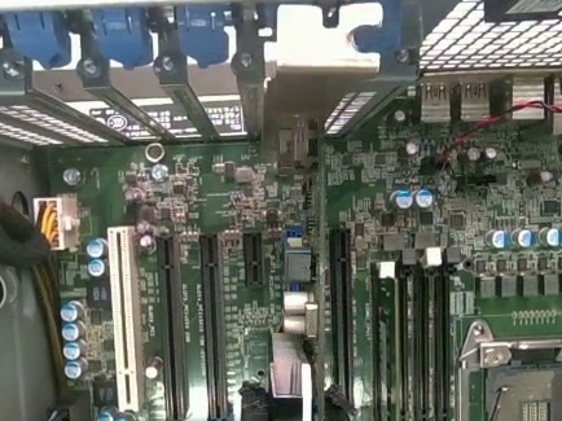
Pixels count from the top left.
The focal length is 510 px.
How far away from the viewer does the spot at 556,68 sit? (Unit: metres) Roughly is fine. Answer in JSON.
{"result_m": 0.21}
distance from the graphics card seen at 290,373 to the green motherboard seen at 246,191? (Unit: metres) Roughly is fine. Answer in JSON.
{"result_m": 0.12}
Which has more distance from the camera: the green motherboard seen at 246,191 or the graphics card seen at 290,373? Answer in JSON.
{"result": "green motherboard"}
